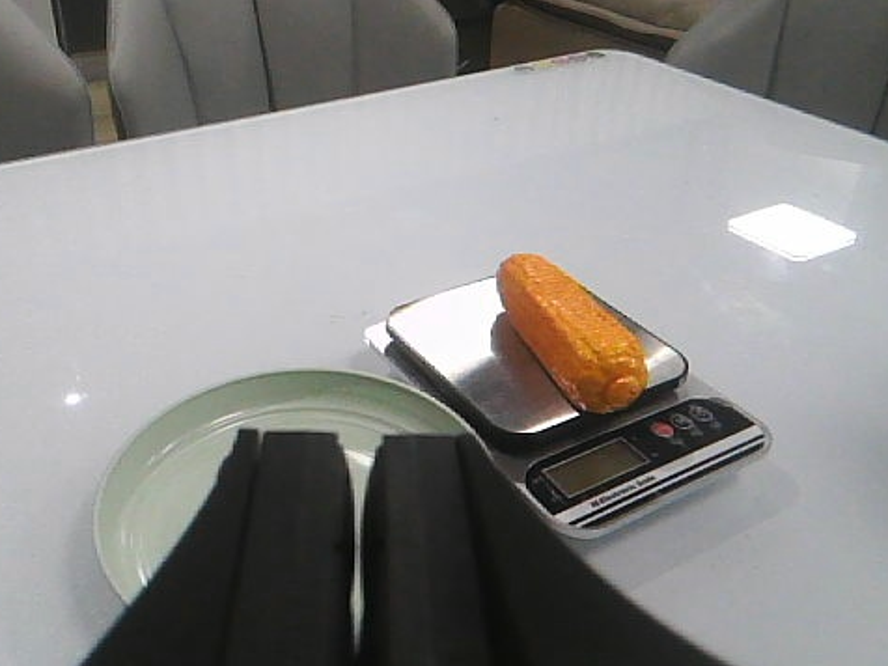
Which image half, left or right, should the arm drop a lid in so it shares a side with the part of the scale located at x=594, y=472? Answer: right
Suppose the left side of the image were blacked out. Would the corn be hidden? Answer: no
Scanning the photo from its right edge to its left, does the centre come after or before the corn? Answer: after
